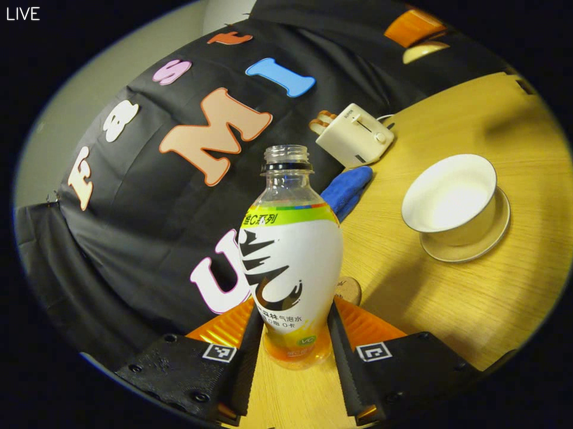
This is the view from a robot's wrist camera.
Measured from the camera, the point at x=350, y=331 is 3.2 inches away.
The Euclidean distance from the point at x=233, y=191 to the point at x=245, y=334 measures 23.2 inches.
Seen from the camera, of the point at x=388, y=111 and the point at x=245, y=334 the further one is the point at x=388, y=111.
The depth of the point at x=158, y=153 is 22.1 inches.
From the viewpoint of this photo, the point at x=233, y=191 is 24.6 inches away.
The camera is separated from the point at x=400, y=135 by 15.7 inches.
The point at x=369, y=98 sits 23.3 inches from the camera.
